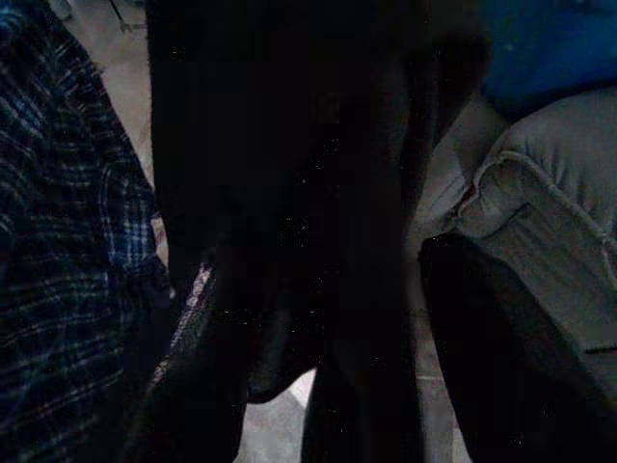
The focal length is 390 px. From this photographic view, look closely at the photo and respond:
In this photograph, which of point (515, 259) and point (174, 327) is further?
point (515, 259)

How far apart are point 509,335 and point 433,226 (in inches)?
19.60

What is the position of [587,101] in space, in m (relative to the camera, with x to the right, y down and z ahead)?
(0.258, -0.117, 0.363)

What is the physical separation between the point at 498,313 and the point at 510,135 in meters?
0.382

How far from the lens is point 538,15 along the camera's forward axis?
1.208 ft

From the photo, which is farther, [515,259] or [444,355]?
[515,259]

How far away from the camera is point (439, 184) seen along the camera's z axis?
0.483m

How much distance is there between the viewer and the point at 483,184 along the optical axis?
0.435 meters

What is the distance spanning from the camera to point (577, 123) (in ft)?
1.155

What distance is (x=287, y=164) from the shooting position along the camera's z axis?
90 millimetres

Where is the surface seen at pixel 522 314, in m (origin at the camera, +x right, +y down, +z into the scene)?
(0.035, 0.014, 0.064)

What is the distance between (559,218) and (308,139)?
351 mm

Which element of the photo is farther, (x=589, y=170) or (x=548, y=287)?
(x=548, y=287)

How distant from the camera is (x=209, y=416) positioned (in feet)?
0.203

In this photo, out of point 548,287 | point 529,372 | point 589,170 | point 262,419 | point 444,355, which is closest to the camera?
point 529,372

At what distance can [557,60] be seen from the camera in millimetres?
369

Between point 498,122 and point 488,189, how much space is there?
89mm

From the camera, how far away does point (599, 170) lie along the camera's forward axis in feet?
1.066

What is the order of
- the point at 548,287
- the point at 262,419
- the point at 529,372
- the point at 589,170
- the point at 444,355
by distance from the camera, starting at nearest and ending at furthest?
the point at 529,372 < the point at 444,355 < the point at 589,170 < the point at 548,287 < the point at 262,419

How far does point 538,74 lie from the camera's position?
0.392m

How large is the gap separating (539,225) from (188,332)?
41.7 centimetres

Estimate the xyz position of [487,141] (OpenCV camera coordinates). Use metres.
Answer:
(0.209, -0.101, 0.458)

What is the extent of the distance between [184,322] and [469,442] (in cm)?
5.5
